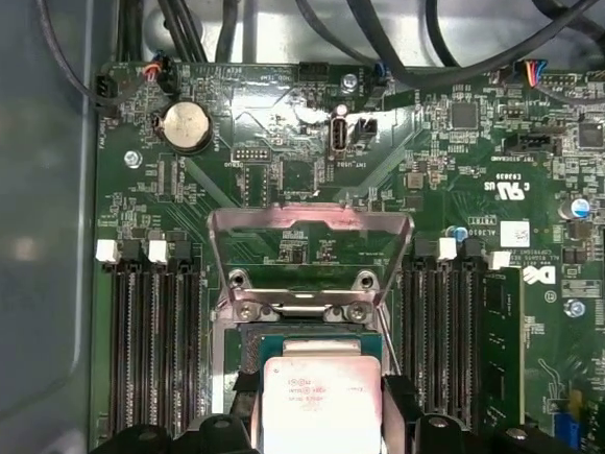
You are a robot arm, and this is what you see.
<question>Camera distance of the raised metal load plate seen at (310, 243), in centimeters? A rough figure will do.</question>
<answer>18 centimeters</answer>
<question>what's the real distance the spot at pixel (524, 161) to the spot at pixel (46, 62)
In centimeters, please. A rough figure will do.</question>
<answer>20 centimeters</answer>
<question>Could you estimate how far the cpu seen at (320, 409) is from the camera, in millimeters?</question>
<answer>141 millimeters</answer>
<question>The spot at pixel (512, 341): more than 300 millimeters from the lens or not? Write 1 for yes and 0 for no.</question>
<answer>0</answer>
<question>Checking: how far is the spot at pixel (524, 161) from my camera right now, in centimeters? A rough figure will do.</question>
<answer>19 centimeters</answer>
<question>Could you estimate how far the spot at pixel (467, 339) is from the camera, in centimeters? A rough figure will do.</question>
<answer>18 centimeters</answer>
